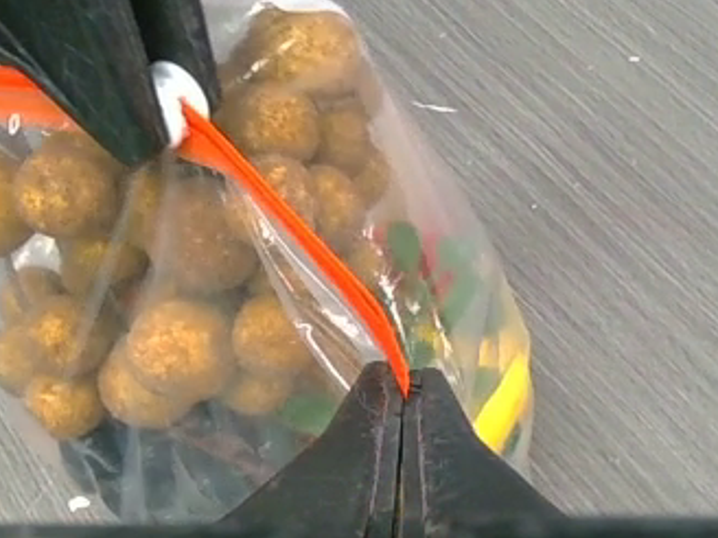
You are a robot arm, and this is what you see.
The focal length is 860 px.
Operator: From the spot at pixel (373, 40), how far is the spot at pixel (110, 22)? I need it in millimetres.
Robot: Roughly 362 mm in a straight line.
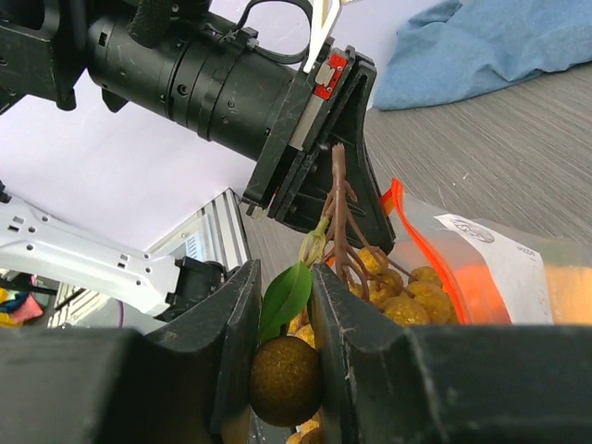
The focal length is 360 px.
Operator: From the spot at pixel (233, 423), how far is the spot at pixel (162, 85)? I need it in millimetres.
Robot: Roughly 167 mm in a straight line.
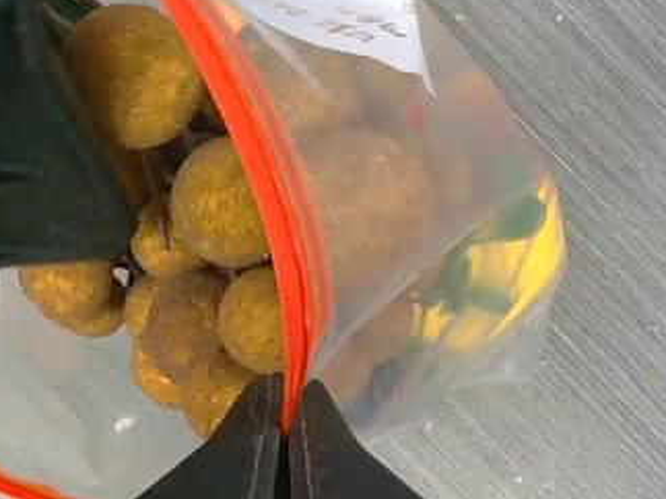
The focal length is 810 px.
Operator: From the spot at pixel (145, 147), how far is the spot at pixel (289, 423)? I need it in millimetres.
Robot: Roughly 73 mm in a straight line.
